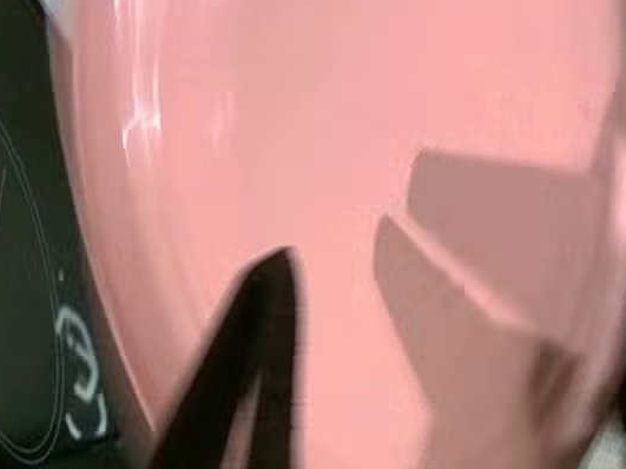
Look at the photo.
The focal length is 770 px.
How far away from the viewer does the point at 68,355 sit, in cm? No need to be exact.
33 centimeters.
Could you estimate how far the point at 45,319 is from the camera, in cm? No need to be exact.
35 centimeters.
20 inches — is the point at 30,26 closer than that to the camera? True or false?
True.
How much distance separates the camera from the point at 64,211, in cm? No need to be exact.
31 centimeters.
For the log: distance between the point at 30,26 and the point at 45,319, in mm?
123 millimeters.
